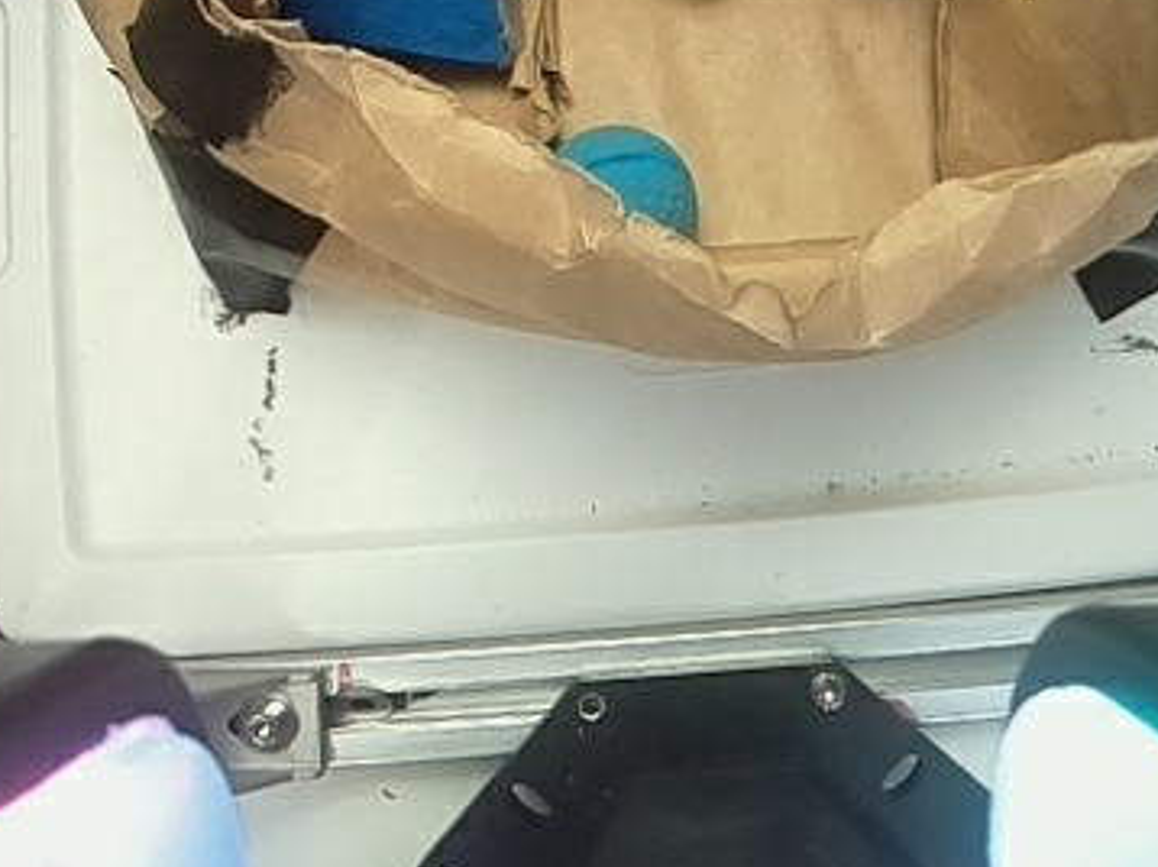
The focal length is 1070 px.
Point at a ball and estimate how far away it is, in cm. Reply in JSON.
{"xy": [629, 143], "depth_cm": 25.8}
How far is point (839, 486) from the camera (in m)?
0.28
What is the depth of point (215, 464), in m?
0.29
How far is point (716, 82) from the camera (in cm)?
28.6
